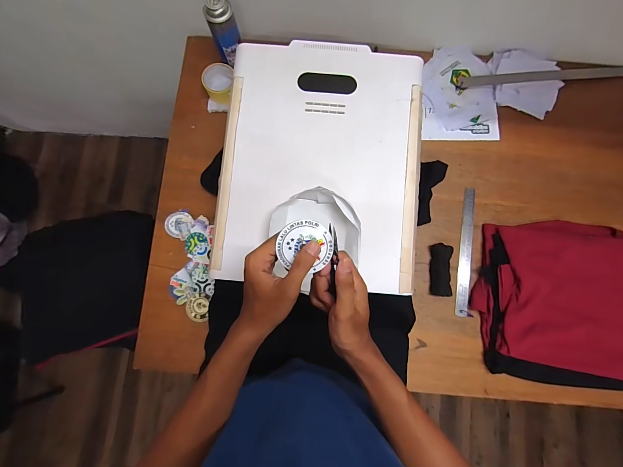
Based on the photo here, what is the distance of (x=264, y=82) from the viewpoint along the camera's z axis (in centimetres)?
59.8

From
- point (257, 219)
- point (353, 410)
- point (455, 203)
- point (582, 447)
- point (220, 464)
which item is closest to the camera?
point (220, 464)

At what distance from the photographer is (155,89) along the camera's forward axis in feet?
5.39

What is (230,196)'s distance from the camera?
576mm

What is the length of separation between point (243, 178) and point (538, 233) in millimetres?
703

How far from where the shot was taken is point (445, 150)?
2.478 feet

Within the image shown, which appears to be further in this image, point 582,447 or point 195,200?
point 582,447

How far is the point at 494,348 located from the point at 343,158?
56.6 cm

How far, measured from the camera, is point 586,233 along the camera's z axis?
71.0 cm

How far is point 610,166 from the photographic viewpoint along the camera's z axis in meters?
0.75

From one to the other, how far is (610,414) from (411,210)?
170.1 centimetres

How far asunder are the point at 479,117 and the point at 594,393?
759 mm

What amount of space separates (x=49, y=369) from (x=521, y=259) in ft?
6.69

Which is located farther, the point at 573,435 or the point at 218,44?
the point at 573,435

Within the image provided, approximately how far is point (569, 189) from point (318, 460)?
2.873 feet

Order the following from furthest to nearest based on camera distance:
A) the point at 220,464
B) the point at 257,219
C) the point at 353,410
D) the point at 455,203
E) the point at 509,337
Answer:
1. the point at 455,203
2. the point at 509,337
3. the point at 257,219
4. the point at 353,410
5. the point at 220,464

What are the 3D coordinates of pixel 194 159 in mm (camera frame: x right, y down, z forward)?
(-313, -198, 771)

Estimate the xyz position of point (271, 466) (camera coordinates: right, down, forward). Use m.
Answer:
(-0.042, 0.243, 0.300)

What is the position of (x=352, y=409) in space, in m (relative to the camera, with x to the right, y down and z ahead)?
(0.057, 0.243, 0.397)

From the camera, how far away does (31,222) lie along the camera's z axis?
1590 millimetres

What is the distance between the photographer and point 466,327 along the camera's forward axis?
2.315 ft

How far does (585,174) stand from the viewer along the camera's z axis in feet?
2.46
